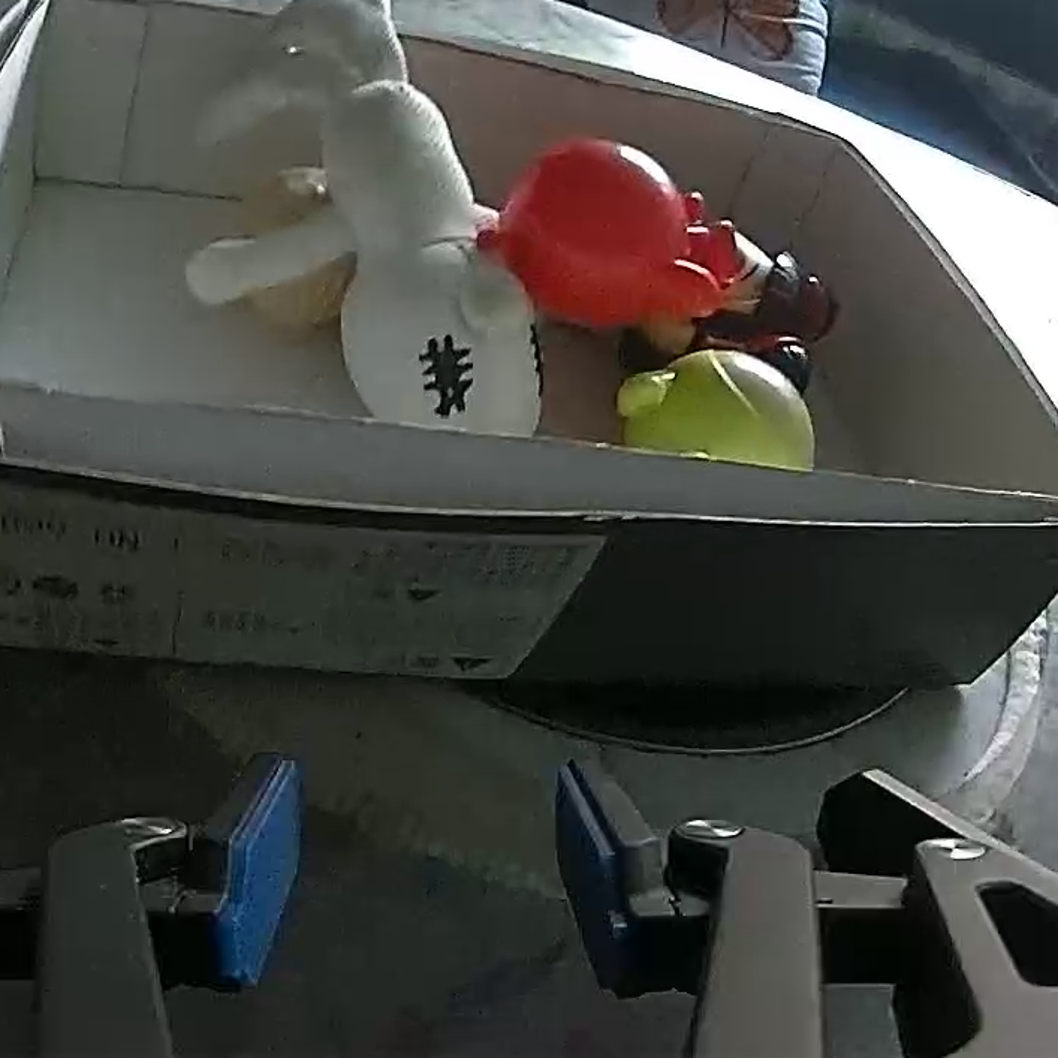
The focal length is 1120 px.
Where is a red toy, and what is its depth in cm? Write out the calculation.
Pixel: (602, 223)
Opposite edges: (521, 177), (705, 321)
Size in the image = sqrt((705 - 521)^2 + (321 - 177)^2) = 234 px
Actual size ≈ 5.9 cm
Depth = focal length * actual size / size in the image = 1120 * 5.9 / 234 = 28.2 cm
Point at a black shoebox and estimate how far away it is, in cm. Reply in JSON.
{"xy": [273, 560], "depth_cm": 19.6}
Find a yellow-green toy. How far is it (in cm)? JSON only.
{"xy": [723, 406], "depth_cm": 25.9}
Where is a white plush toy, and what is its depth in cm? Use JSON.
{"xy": [409, 258], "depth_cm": 26.2}
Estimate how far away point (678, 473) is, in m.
0.206
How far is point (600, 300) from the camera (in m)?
0.274
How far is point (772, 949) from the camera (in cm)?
8.0
